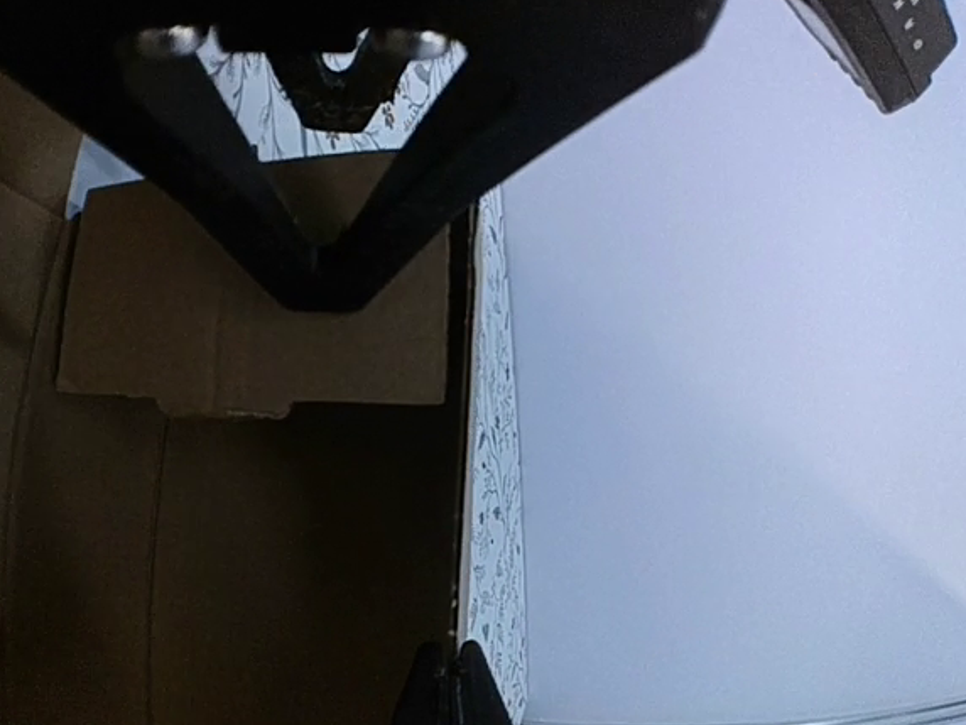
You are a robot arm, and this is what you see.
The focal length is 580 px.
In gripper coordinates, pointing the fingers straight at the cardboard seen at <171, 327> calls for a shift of 6 cm left and 5 cm up.
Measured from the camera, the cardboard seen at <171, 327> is 11 cm away.
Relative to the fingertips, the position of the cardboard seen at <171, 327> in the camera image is higher.
